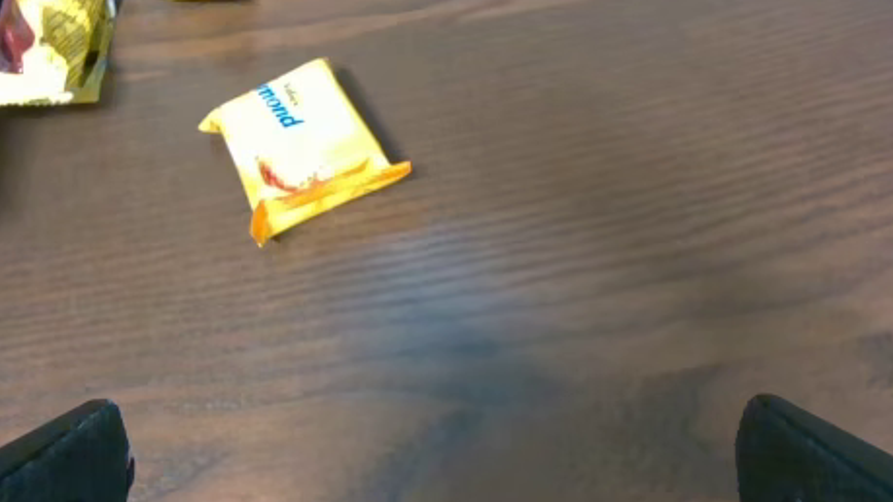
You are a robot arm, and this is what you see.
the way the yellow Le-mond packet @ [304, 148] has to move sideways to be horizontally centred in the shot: right.
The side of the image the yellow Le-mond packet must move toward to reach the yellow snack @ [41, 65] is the left.
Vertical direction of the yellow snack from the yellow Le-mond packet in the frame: up
